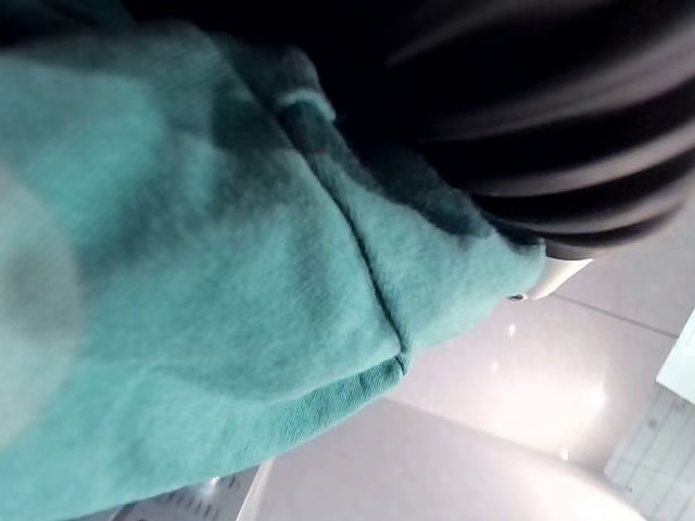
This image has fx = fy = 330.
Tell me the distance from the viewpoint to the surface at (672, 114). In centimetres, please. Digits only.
5.1
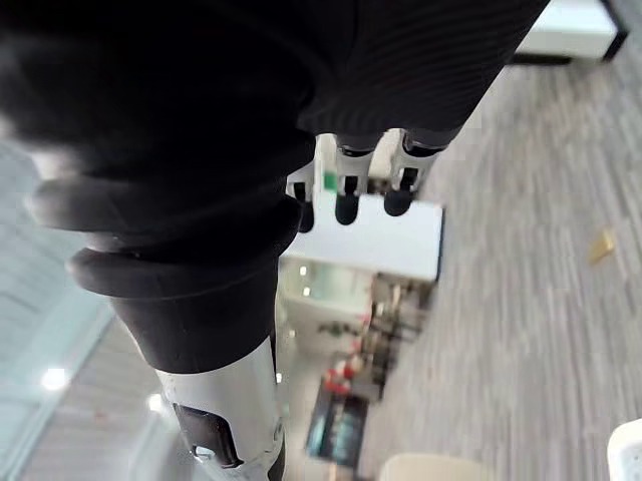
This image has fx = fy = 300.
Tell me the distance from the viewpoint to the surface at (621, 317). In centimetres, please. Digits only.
95.5
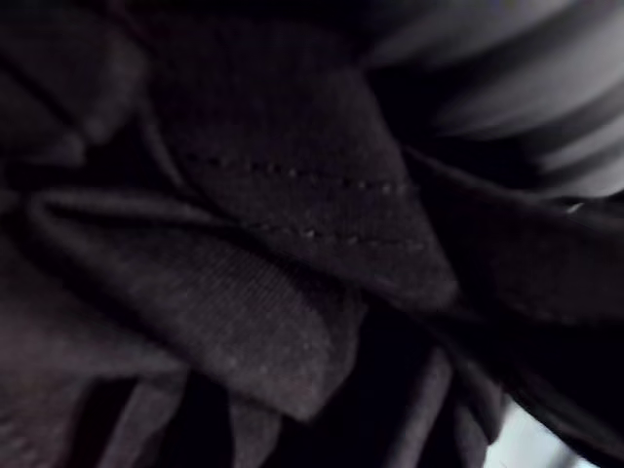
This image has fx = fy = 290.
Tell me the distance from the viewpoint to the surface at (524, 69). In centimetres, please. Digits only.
7.0
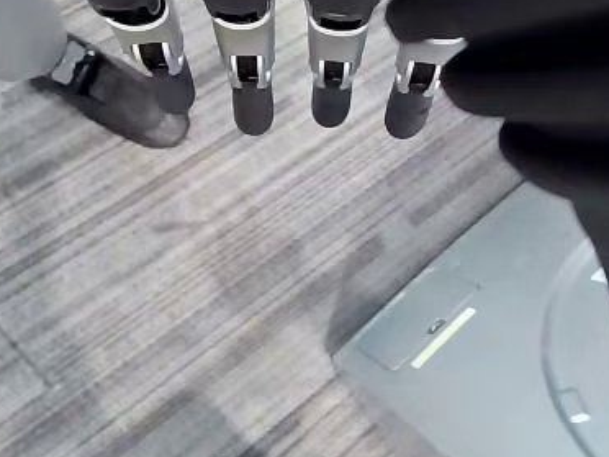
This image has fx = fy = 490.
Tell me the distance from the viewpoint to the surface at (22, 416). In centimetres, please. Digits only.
56.2
